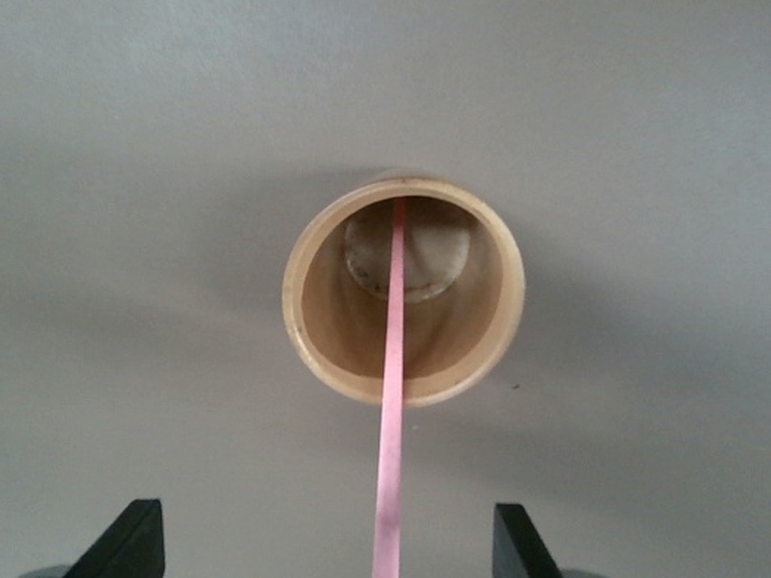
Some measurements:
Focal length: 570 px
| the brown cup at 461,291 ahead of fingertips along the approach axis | 5.1in |
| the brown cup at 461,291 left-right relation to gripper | right |
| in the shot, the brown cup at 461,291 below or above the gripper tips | above |
